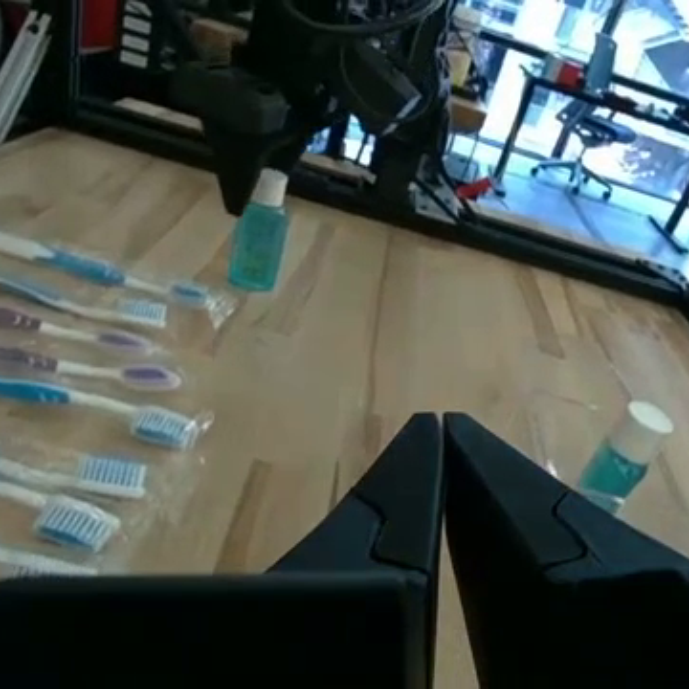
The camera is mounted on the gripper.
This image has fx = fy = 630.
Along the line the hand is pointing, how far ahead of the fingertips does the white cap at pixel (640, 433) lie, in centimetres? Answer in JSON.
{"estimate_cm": 14.9}
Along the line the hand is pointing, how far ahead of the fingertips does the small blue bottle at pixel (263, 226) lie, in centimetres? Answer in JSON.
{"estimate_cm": 35.7}
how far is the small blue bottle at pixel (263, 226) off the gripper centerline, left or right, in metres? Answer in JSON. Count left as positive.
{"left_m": 0.105}
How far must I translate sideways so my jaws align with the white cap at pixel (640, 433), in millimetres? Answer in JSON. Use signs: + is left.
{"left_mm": -99}
